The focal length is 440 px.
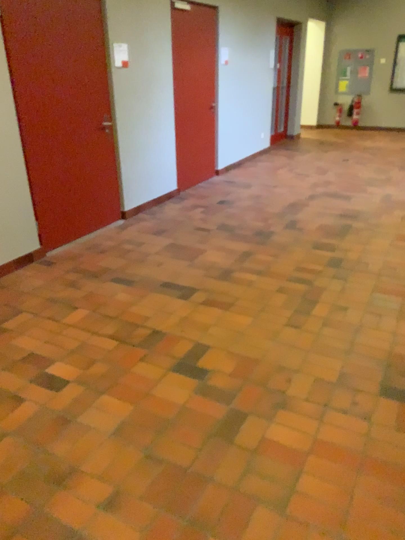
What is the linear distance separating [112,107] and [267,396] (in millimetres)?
3400

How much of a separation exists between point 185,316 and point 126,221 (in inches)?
84.3

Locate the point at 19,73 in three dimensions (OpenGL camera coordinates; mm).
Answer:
(-1370, 1427, -3305)

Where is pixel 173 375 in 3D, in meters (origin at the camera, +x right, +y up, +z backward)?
(-0.15, -0.60, -2.37)

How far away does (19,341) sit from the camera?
2.68 meters

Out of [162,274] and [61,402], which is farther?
[162,274]

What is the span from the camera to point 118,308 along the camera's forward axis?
9.98ft

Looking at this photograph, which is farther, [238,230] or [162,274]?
[238,230]

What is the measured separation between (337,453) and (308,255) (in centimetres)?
217

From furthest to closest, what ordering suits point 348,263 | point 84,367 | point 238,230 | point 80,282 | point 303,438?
point 238,230 → point 348,263 → point 80,282 → point 84,367 → point 303,438

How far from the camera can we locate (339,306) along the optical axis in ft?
9.89

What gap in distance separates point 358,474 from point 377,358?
2.79 feet

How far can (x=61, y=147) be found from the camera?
387cm

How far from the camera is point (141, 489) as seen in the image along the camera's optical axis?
1.72m

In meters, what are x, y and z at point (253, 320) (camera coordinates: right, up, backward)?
(0.33, -0.37, -2.86)

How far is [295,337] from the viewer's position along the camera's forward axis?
2674mm

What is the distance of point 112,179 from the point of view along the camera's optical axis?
461 cm

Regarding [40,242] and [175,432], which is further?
[40,242]

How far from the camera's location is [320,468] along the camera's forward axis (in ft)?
5.89

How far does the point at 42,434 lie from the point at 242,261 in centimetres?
219

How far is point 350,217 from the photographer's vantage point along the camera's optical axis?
15.5 ft

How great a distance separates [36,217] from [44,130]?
72 centimetres

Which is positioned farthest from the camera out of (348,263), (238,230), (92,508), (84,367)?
(238,230)
